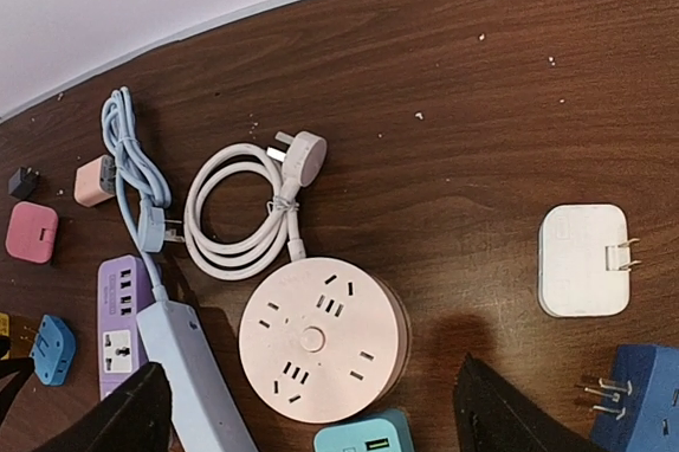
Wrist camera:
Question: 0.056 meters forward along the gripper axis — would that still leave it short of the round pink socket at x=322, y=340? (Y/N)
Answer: Y

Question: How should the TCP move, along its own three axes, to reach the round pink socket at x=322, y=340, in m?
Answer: 0.007 right, 0.086 down and 0.097 forward

